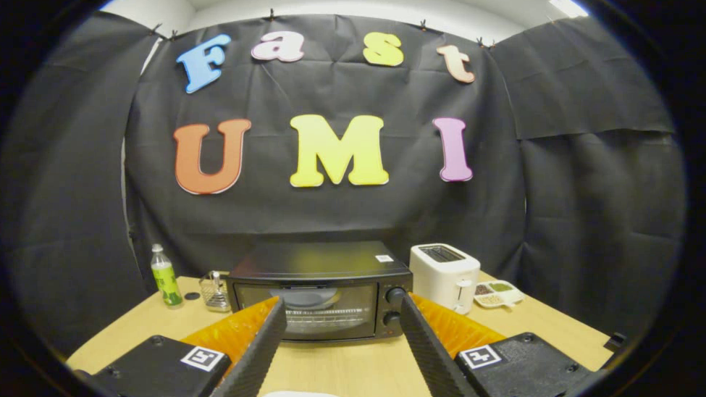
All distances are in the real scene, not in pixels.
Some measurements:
- Calculate the distance from the point at <521, 163> to the point at <494, 300>.
- 80.4 cm
- Where along the depth axis is the point at <448, 102>, counting from the camera?
- 88.3 cm
- Length of the straight line joining the point at <345, 111> and the point at <480, 219>?
- 74.7 cm
- Compute the norm of the vector from the point at <318, 314> to the point at <427, 251>.
- 34.1 cm
- I want to know how far the point at <494, 300> is from the camera.
- 46.6 cm
- Please tell me the depth of the point at <480, 219> as seen from the camera.
- 88.5 cm
